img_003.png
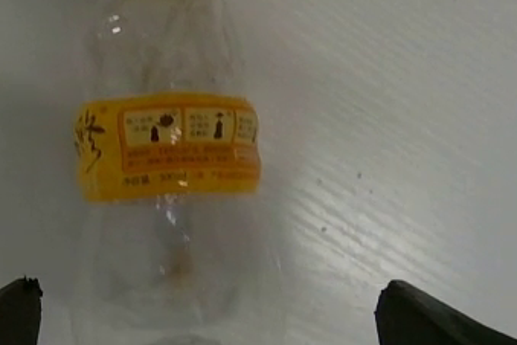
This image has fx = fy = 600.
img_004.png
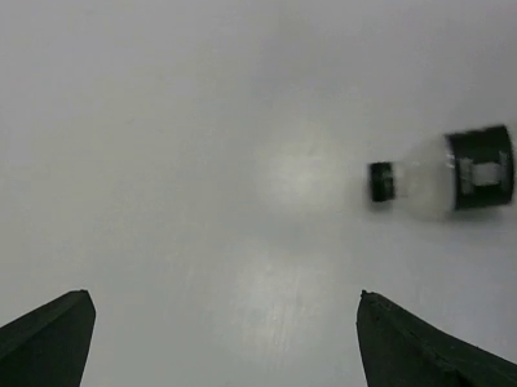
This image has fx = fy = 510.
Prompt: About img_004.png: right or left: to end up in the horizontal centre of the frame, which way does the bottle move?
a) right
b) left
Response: b) left

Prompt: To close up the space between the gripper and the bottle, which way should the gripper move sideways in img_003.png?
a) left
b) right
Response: a) left

